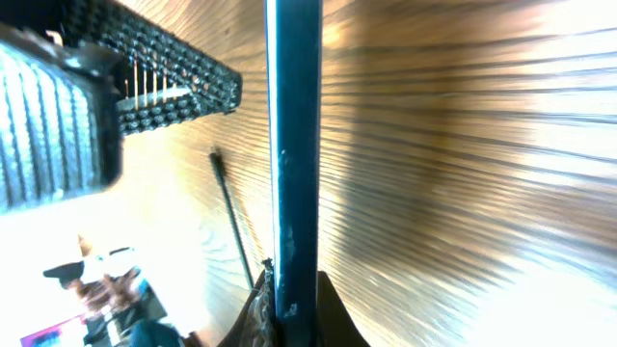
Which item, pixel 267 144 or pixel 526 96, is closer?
pixel 526 96

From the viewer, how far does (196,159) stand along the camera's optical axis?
0.307m

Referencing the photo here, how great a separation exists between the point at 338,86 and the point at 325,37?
0.079 feet

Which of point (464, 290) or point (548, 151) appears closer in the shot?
point (548, 151)

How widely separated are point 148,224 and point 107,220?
0.291 meters

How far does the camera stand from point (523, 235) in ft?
0.322

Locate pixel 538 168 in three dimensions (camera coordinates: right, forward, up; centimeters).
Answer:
(6.9, 9.2, 0.1)

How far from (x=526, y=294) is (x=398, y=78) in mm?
86

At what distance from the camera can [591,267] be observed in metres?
0.087

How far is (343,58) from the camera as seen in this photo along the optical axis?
0.461 feet

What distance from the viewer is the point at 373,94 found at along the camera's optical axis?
5.18 inches

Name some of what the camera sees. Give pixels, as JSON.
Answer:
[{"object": "phone", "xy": [294, 145]}]

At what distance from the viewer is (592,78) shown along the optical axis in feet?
0.259

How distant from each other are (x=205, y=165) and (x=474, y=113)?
23.9 cm

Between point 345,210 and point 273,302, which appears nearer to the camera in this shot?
point 273,302

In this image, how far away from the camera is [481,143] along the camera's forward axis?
0.336ft

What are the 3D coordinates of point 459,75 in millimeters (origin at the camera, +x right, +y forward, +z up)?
(51, 104, 32)

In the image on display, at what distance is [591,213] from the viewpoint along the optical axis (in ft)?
0.277
